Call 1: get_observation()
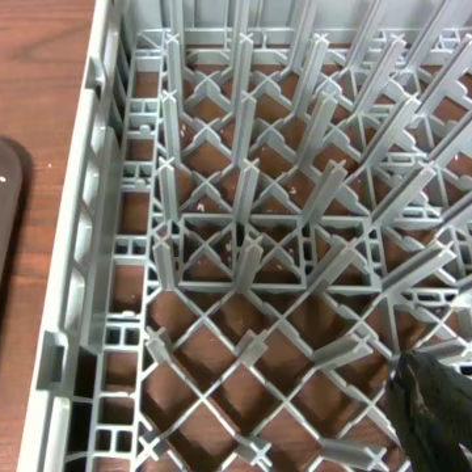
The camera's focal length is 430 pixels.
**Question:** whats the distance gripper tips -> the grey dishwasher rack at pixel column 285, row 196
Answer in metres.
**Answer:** 0.258

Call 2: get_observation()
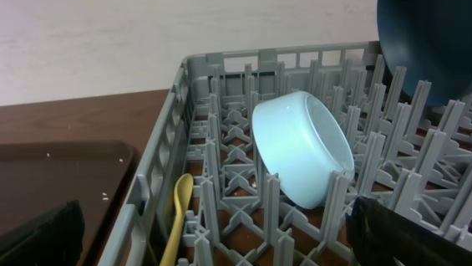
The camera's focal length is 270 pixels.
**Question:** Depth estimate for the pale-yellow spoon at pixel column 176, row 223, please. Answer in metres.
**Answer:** 0.259

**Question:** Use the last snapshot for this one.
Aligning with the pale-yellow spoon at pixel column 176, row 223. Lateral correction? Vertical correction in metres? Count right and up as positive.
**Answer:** (-0.034, -0.125)

